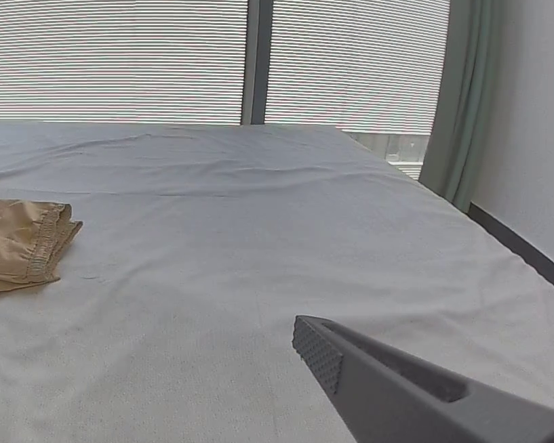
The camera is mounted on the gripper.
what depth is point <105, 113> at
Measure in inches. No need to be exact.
Around 52 in.

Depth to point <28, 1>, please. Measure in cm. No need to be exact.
Around 97 cm.

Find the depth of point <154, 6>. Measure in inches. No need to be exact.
Around 47 in.

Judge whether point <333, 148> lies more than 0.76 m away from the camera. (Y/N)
Y.

